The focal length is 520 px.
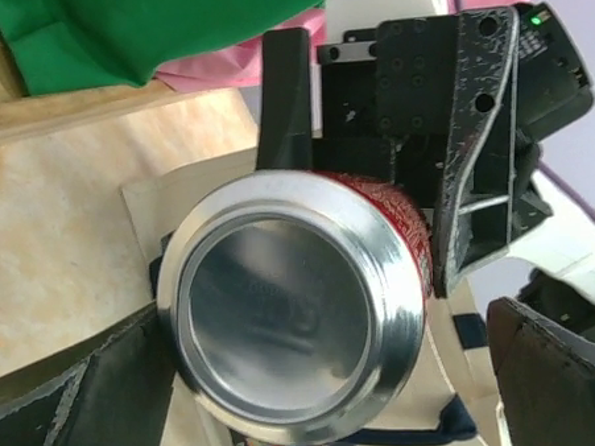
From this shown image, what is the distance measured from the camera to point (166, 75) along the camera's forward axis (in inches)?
20.97

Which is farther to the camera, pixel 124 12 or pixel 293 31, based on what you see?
pixel 124 12

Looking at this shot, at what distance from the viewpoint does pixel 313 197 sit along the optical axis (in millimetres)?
110

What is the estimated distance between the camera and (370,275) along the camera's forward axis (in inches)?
4.16

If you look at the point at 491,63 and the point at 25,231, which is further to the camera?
the point at 25,231

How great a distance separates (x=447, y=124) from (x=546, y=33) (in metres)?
0.097

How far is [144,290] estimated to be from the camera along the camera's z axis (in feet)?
1.551

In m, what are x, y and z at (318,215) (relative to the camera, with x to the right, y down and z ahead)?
(0.005, -0.001, 0.108)

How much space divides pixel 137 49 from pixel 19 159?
13.6 cm

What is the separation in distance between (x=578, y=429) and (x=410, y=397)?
0.906 feet

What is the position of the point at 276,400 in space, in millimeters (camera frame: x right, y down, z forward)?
(-5, 41, 117)

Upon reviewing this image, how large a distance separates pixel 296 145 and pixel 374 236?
0.121 metres

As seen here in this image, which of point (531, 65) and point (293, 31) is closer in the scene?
point (293, 31)

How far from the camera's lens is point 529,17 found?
0.874 feet

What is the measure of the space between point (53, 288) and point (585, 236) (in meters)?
0.411

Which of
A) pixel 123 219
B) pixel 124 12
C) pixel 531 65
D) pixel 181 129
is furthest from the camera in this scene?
pixel 181 129

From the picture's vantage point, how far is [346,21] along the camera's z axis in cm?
24.6

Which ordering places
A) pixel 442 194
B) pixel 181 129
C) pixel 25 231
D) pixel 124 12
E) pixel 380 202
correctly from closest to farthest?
pixel 380 202, pixel 442 194, pixel 25 231, pixel 124 12, pixel 181 129

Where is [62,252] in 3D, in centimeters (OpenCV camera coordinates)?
(-18.0, 2.3, 40.7)

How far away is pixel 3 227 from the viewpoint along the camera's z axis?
14.53 inches

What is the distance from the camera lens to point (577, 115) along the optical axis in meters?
0.293

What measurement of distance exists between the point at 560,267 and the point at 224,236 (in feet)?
1.281

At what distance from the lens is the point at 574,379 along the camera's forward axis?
3.52 inches
